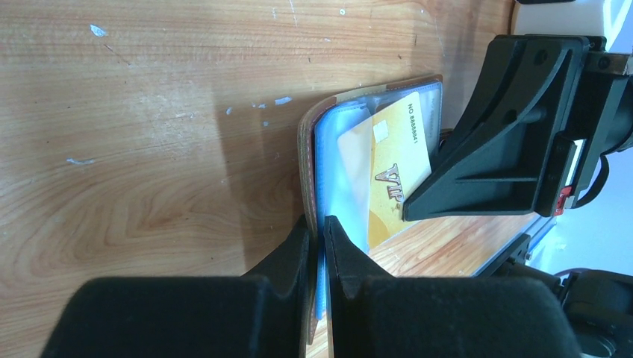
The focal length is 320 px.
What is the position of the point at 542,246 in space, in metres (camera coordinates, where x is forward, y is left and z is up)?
(0.592, -0.408, -0.119)

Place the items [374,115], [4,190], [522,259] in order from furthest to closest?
[522,259]
[374,115]
[4,190]

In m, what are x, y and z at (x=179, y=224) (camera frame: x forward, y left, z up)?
(0.126, 0.056, -0.017)

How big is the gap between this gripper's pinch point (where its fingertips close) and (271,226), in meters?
0.025

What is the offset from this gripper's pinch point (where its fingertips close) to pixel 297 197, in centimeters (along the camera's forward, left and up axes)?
(1.4, 1.2, 1.1)

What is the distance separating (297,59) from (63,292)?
0.407 feet

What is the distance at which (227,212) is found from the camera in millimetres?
139

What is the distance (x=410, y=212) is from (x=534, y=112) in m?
0.088

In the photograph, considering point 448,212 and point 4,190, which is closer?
point 4,190

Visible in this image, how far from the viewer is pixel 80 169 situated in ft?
0.329

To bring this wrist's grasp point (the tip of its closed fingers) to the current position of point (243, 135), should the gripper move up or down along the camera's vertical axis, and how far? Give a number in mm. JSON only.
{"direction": "up", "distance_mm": 38}

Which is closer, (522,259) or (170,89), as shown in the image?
(170,89)

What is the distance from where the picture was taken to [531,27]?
0.195m

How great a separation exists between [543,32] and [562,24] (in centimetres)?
1.1

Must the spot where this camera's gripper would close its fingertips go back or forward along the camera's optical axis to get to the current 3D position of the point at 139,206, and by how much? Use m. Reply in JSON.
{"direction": "back", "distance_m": 0.035}

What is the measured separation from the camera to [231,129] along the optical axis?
0.429 ft

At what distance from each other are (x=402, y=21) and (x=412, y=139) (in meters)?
0.069

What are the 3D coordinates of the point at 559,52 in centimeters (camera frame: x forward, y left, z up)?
(15.9, -11.8, 6.5)

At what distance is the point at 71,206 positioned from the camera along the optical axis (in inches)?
3.97

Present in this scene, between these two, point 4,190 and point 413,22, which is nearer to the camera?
point 4,190

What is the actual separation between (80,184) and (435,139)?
0.183 meters

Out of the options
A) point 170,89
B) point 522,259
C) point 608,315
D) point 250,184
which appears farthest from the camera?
point 522,259

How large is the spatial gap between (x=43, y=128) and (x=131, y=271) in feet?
0.183

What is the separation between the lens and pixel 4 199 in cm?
9.0

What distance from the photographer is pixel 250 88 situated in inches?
5.21

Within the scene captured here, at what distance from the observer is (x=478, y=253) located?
0.369m

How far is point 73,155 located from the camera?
0.322ft
